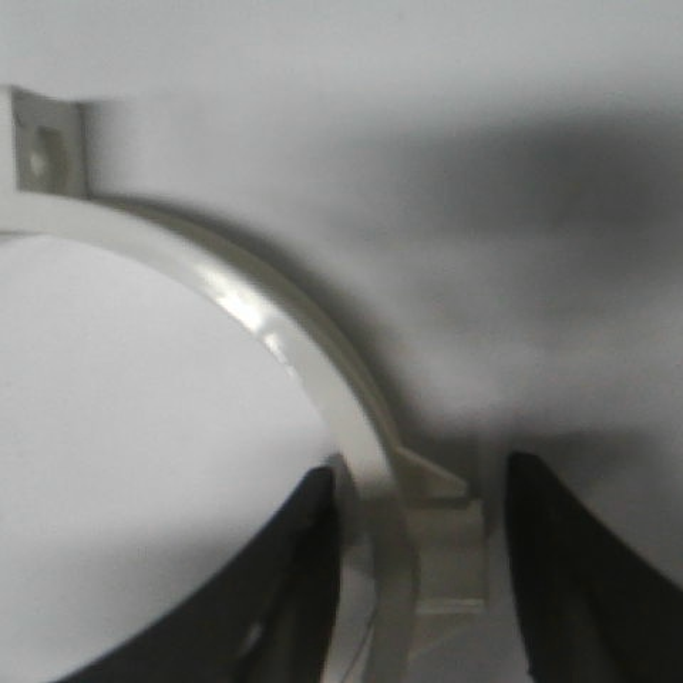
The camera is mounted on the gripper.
Query: does the gripper need to shift left to line up with the clamps seen at (272, 335)
Reply YES or NO.
Result: YES
Query: I'd like the distance from the camera to the clamps seen at (272, 335).
Result: 10.2 cm
Query: Tell me whether the clamps seen at (272, 335) is above or below the gripper axis in the wrist view, and how far.
Result: up by 3.3 cm
